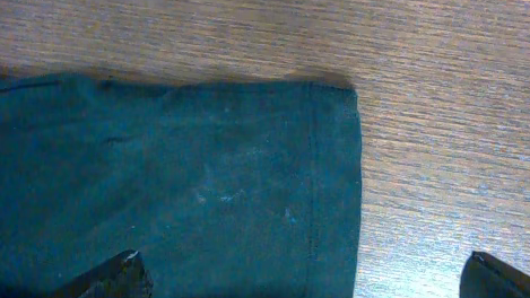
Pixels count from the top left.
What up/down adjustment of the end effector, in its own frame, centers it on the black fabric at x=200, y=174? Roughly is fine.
22 millimeters down

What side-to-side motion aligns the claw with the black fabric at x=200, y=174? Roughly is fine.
52 millimeters to the left

